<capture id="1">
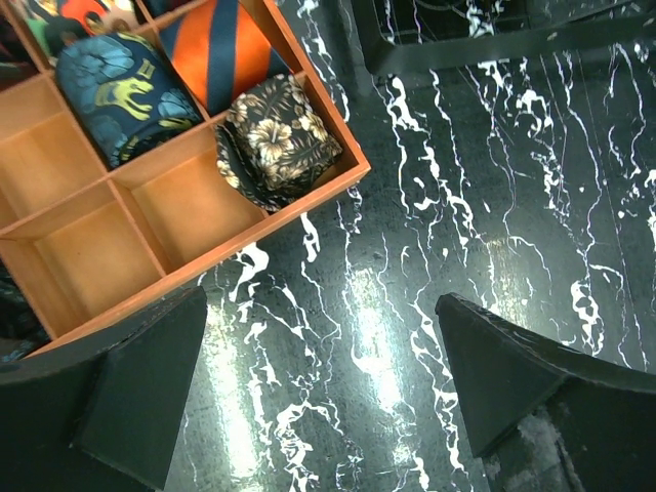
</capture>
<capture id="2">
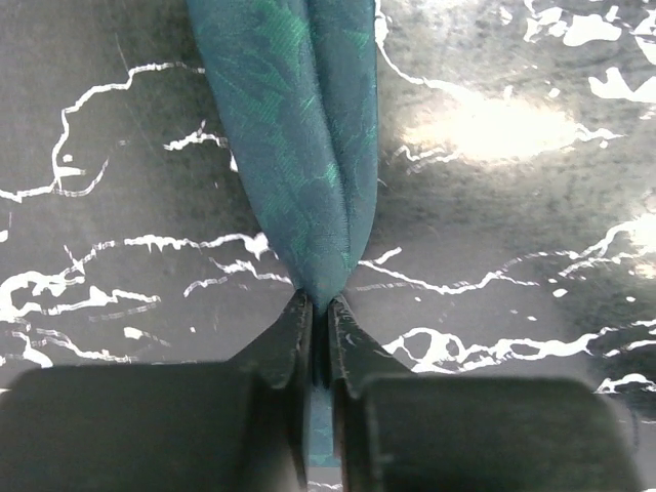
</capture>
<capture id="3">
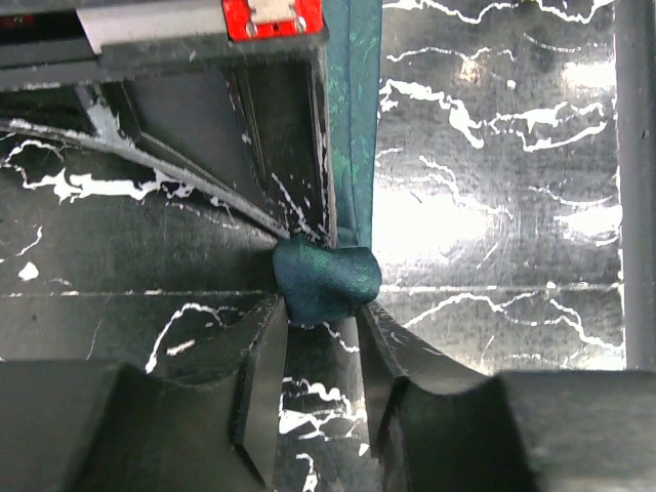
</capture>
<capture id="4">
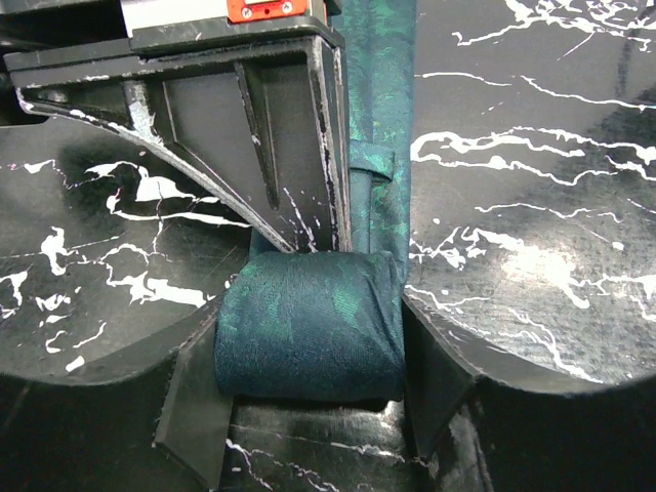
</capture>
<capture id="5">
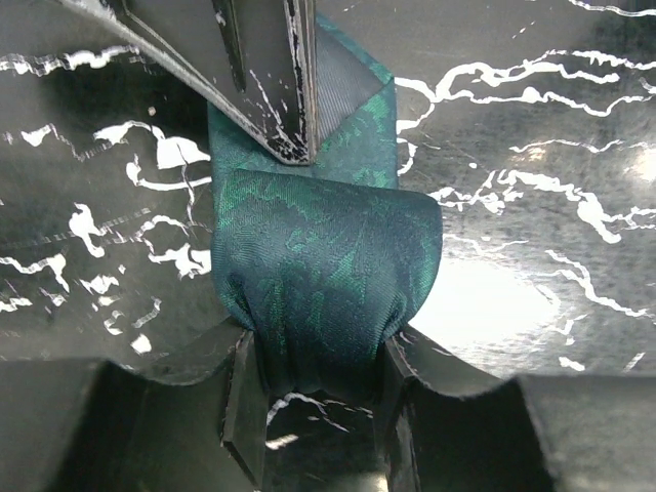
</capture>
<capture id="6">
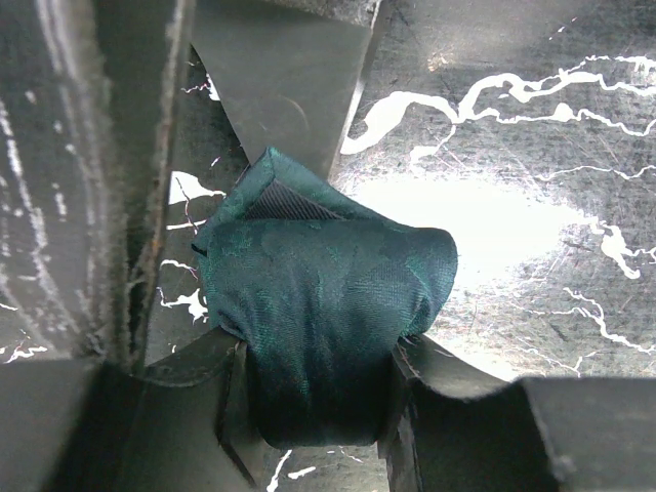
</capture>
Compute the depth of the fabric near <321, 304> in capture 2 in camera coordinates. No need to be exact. 15 centimetres.
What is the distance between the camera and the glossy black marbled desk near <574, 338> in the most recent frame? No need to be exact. 16 centimetres.
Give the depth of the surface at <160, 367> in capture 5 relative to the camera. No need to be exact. 8 centimetres.
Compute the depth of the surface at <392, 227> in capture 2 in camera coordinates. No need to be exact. 14 centimetres.
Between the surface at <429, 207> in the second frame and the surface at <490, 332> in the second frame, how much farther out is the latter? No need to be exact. 3 centimetres.
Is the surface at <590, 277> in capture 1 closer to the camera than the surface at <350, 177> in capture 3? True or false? False.
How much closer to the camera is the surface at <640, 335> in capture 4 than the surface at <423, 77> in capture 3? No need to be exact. 3 centimetres.
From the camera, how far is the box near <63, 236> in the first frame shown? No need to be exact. 32 centimetres.
